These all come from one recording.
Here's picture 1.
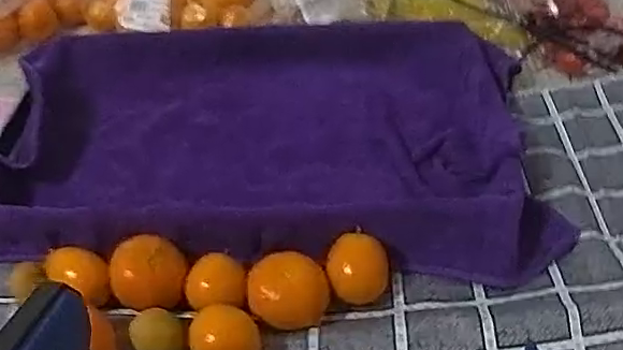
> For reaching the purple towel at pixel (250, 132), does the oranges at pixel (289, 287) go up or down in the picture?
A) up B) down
A)
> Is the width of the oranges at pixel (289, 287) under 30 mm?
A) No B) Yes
A)
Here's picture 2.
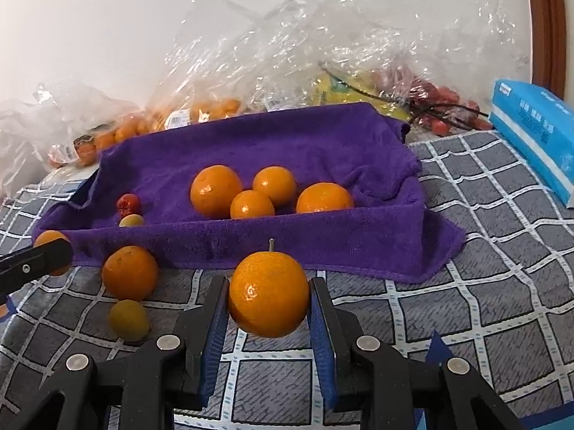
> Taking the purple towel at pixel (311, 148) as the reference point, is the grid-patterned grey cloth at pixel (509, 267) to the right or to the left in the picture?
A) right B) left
A)
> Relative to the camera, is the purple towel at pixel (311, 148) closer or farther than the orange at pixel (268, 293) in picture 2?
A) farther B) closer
A)
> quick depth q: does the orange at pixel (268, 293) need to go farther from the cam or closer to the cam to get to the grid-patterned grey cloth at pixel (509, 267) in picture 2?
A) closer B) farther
B)
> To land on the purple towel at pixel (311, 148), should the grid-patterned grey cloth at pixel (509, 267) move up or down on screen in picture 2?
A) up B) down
A)
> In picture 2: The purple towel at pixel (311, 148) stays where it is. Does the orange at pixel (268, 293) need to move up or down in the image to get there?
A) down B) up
B)
